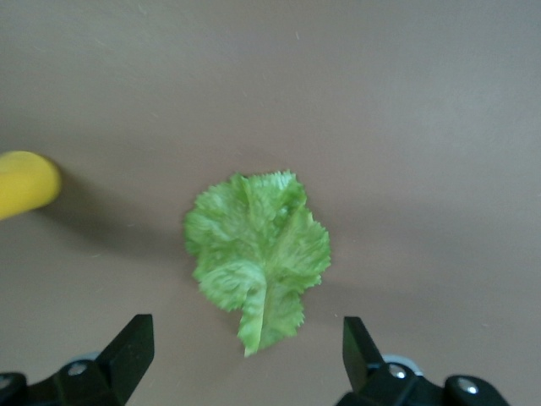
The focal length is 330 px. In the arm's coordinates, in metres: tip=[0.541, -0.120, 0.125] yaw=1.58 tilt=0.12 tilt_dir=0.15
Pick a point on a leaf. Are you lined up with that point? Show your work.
Leaf: pixel (258, 255)
Going straight down, the gripper lands at: (255, 246)
Error right in the picture: about 0.002 m
Error up in the picture: about -0.008 m
Picture right, in the arm's axes = (cos(yaw), sin(yaw)) = (cos(1.58), sin(1.58)) = (-0.009, 1.000)
Picture up, in the arm's axes = (-sin(yaw), cos(yaw)) = (-1.000, -0.009)
Move = error right * picture right + error up * picture up = 0.002 * (-0.009, 1.000) + (-0.008) * (-1.000, -0.009) = (0.008, 0.002) m
Goal = tip + move = (0.541, -0.120) + (0.008, 0.002) = (0.549, -0.118) m
Length of the move = sqrt(0.008^2 + 0.002^2) = 0.008 m
Lined up (within 0.02 m)? 0.008 < 0.02, so yes
